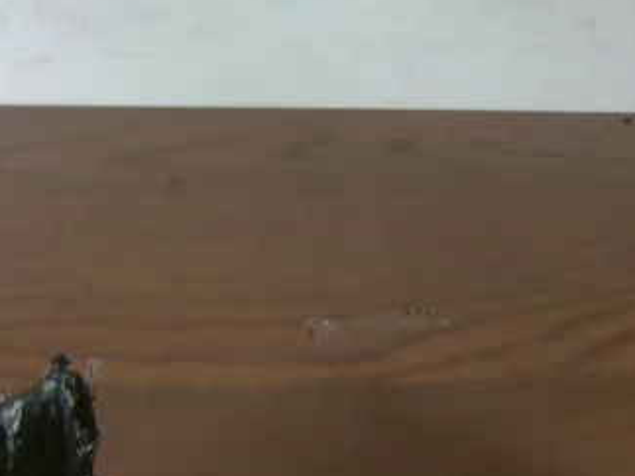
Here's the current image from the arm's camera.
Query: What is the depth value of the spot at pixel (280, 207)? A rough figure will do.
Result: 0.47 meters
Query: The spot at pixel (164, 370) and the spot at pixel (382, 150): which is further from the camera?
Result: the spot at pixel (382, 150)
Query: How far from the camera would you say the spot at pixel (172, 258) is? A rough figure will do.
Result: 0.42 meters
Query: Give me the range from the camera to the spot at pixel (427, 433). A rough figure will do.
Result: 0.30 meters
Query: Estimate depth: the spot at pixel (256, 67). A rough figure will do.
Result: 0.59 meters
